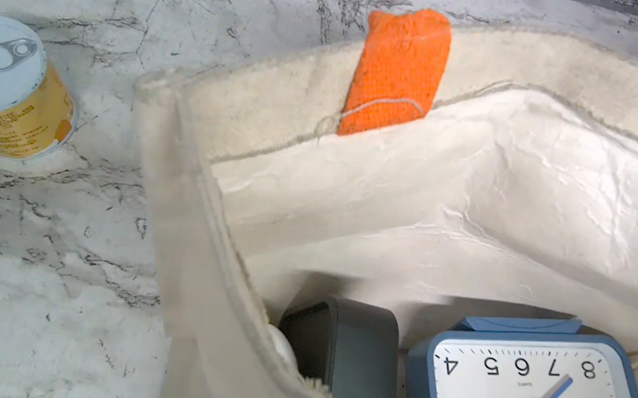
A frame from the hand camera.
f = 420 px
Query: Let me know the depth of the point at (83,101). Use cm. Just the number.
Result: 35.5
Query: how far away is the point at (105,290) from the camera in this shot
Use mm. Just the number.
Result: 307
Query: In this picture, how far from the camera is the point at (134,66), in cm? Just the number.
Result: 37.4
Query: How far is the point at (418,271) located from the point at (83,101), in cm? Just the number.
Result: 29.7
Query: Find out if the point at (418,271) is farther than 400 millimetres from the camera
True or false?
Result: False
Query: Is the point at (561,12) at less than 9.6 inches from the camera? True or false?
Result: False
